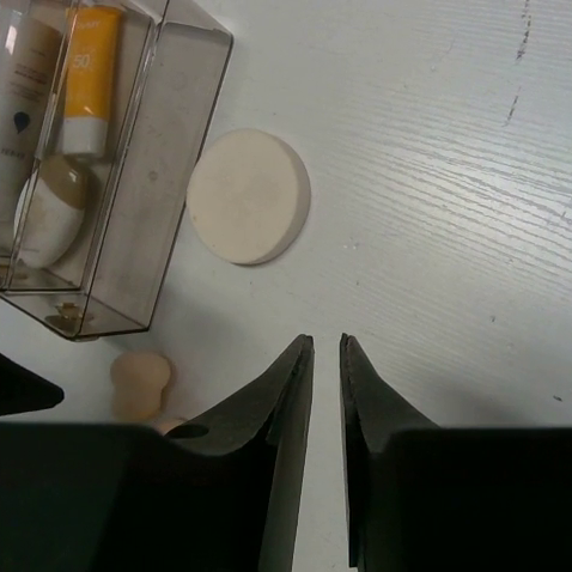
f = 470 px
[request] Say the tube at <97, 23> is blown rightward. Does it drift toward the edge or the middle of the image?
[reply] the middle
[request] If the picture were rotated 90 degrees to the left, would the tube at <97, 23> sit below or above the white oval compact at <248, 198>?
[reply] below
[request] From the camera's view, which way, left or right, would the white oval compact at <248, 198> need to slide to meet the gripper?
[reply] right
